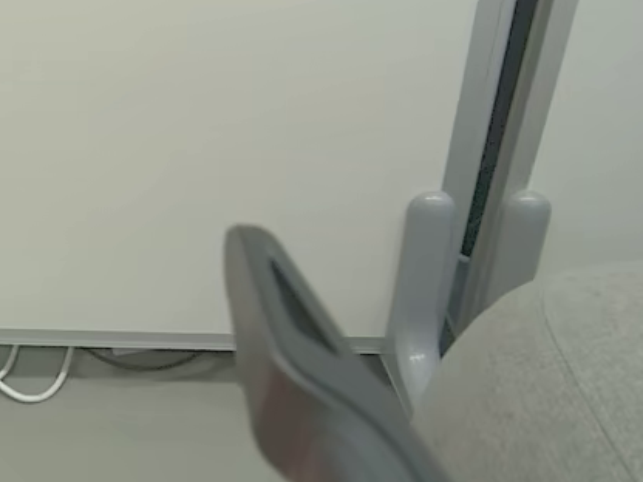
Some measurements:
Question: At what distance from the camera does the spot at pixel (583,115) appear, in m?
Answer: 0.713 m

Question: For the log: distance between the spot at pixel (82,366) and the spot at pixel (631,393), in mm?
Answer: 602 mm

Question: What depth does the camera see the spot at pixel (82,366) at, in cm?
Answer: 81.8 cm

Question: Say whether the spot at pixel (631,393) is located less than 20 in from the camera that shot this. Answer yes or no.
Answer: yes

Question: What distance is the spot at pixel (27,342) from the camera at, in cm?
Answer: 74.1 cm

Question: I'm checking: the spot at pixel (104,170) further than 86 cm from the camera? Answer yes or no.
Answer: no

